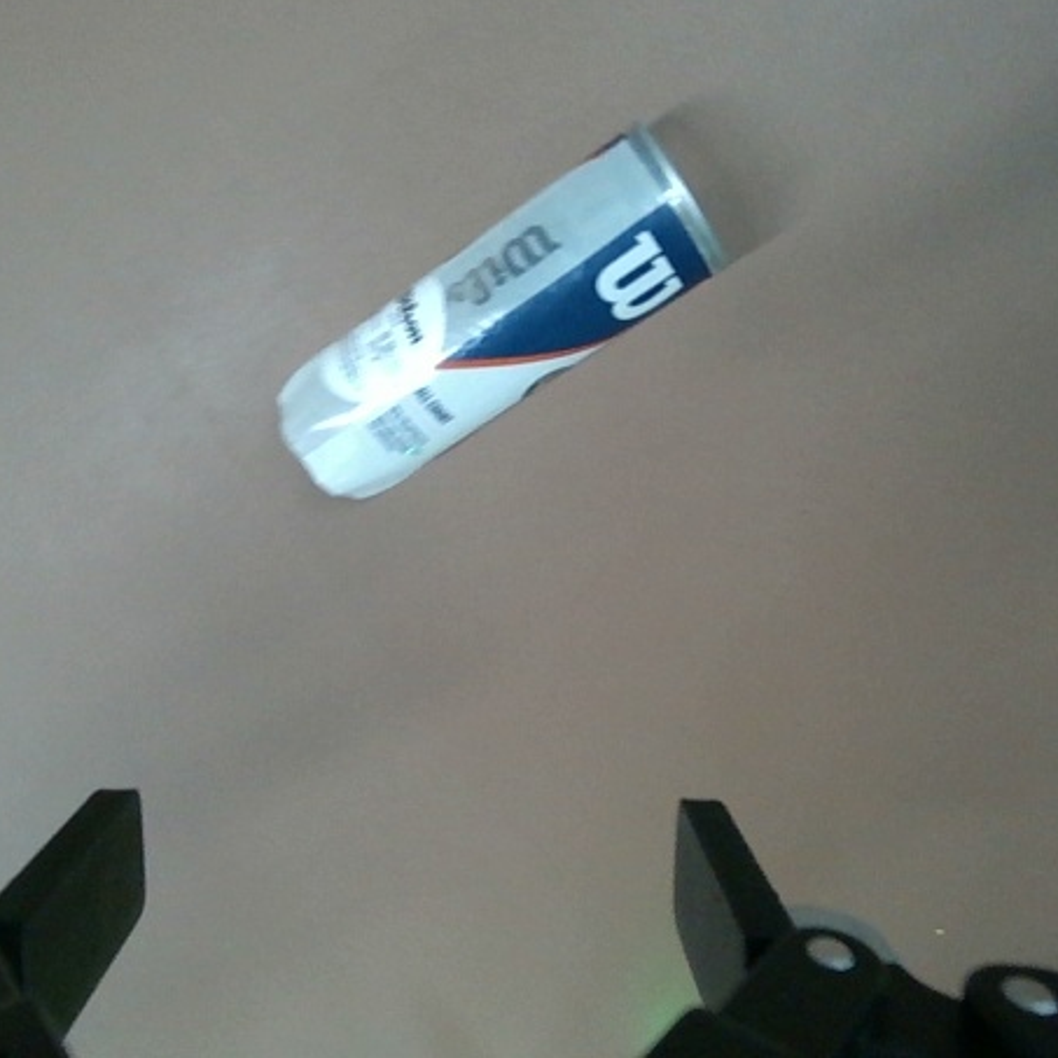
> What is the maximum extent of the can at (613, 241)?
210 mm
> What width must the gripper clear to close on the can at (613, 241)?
69 mm
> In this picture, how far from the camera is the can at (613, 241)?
376 mm
